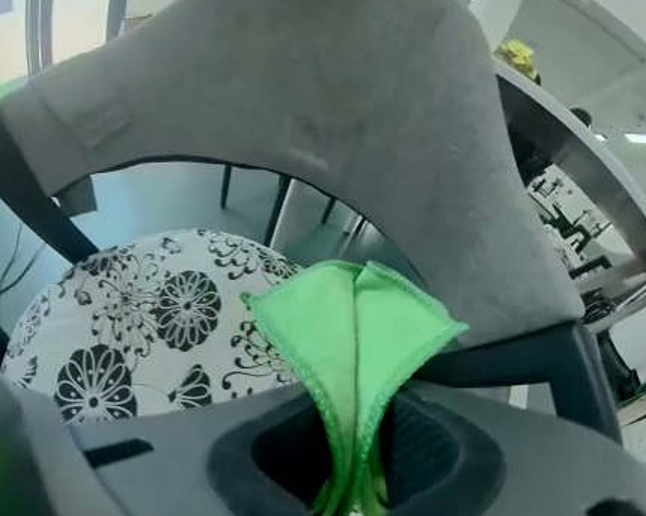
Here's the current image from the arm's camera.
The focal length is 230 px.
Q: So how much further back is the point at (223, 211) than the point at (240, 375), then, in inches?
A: Around 30.0 in, I think.
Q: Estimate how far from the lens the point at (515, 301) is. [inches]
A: Depth: 5.1 in.
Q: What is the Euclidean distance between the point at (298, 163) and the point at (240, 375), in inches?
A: About 8.9 in, straight-line.
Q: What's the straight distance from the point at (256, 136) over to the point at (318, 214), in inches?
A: It's about 33.8 in.
